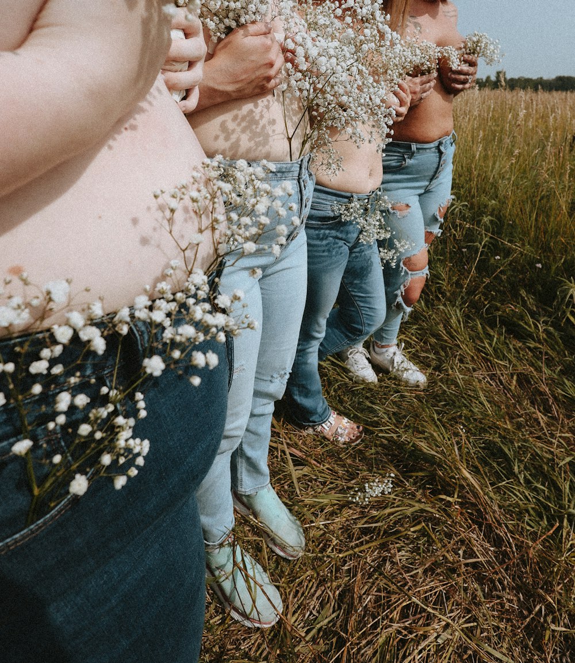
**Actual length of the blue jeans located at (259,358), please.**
84 cm.

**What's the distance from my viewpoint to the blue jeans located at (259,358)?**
133 cm.

